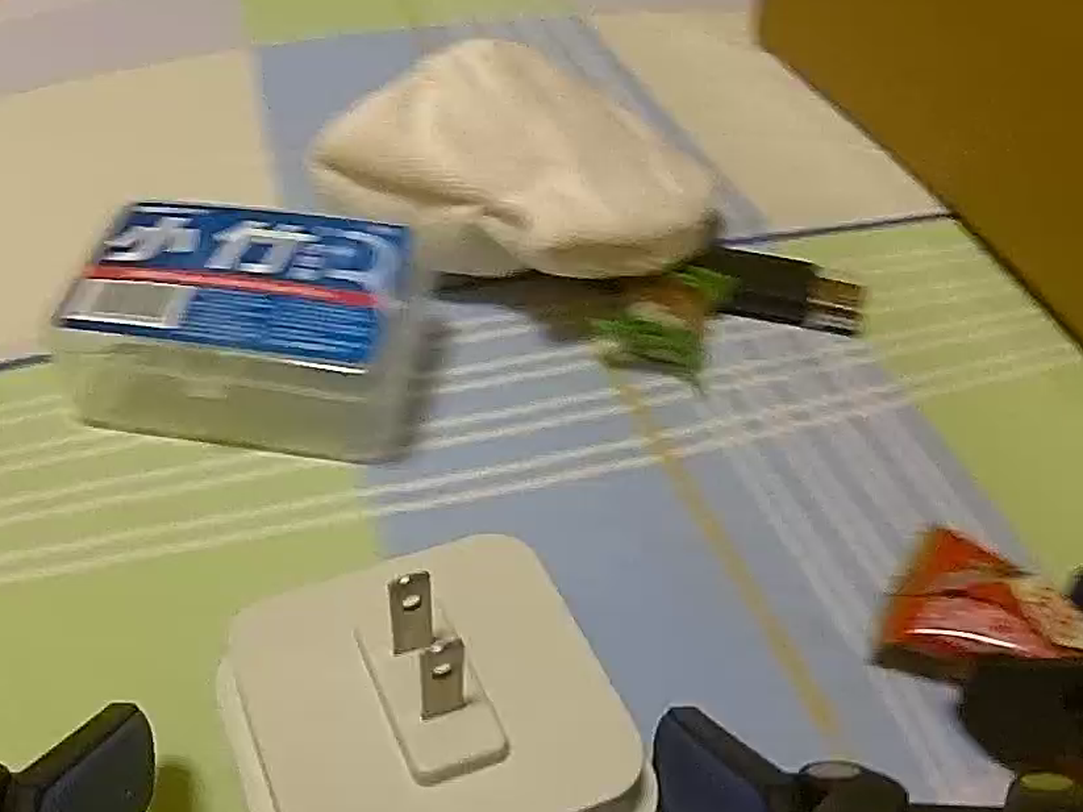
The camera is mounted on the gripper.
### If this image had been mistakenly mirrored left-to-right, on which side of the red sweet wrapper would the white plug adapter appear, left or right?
right

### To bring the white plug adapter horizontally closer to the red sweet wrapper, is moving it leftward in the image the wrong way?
yes

